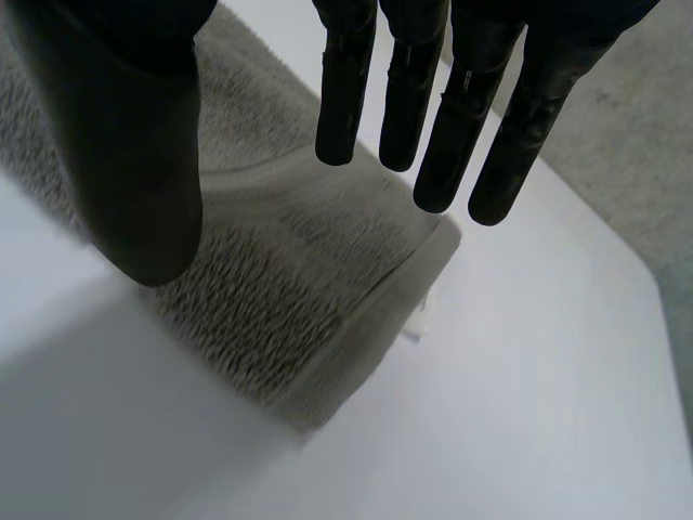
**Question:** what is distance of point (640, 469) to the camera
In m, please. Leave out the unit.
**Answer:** 0.284

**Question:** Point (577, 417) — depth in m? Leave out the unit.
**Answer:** 0.271

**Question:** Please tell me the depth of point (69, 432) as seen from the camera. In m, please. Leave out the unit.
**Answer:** 0.127

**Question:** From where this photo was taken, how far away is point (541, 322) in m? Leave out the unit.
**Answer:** 0.312

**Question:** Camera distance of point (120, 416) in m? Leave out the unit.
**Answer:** 0.136

